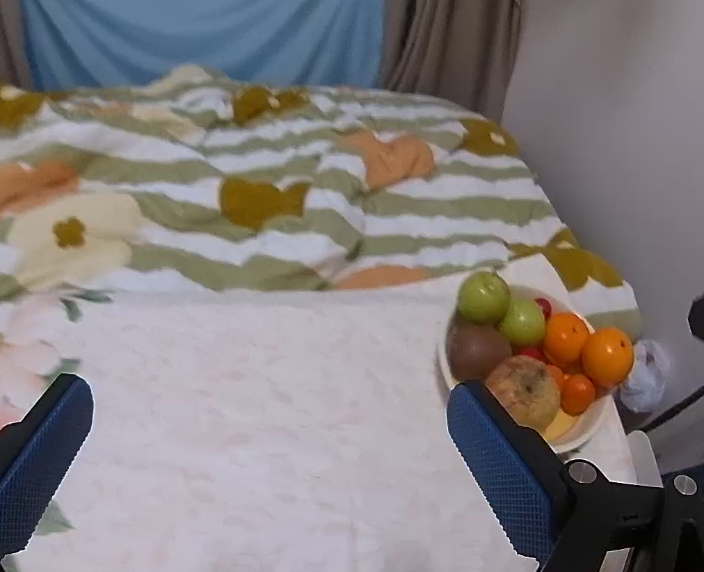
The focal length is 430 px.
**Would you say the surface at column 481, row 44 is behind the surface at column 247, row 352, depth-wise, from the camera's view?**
yep

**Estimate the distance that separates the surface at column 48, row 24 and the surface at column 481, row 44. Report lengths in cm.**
155.5 centimeters

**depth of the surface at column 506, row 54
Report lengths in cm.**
122.9 centimeters

